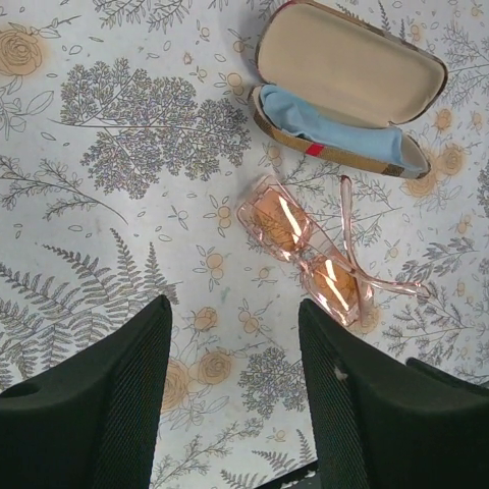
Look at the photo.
Operator: Gripper needs to go left or right to reach the blue cloth near [376, 143]? Return JSON.
Robot: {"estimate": "right"}
Operator: Is the brown case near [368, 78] within a radius of 54 cm around the gripper fingertips? Return JSON.
Robot: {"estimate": true}
Operator: What's the along-axis gap between the gripper tips and the blue cloth near [376, 143]? (Unit: centimeters) No need to be exact. Return JSON.
Robot: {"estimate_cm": 20}
